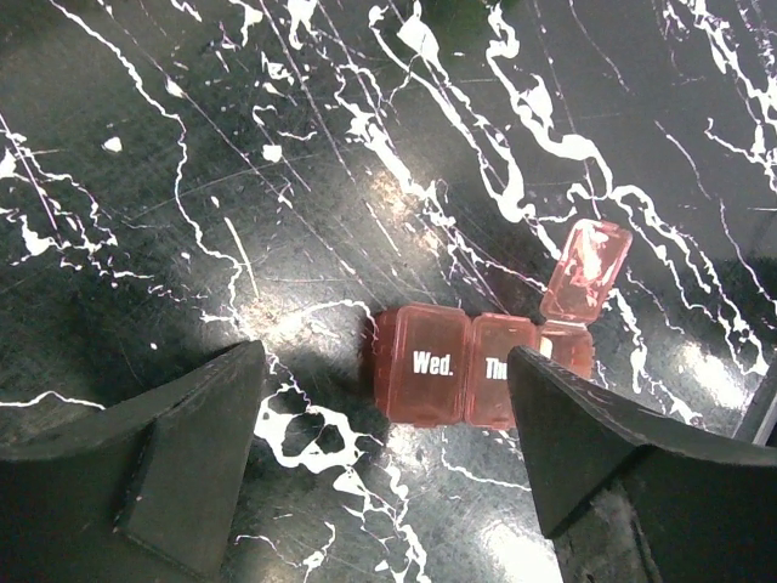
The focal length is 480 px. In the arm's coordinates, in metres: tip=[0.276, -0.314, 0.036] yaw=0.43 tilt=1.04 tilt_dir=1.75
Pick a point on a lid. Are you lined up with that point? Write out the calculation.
Lid: pixel (597, 245)
Where the gripper would land, going straight down: (376, 357)
Error right in the picture ≈ 0.078 m
Error up in the picture ≈ 0.040 m
Picture right, in the arm's axes = (cos(yaw), sin(yaw)) = (cos(0.43), sin(0.43)) = (0.909, 0.417)
Picture up, in the arm's axes = (-sin(yaw), cos(yaw)) = (-0.417, 0.909)
Move = error right × picture right + error up × picture up = 0.078 × (0.909, 0.417) + 0.040 × (-0.417, 0.909) = (0.054, 0.069) m
Target = tip + move = (0.276, -0.314) + (0.054, 0.069) = (0.330, -0.245) m
Distance to move = √(0.054² + 0.069²) = 0.088 m
Lined up (within 0.02 m)? 0.088 ≥ 0.02, so no
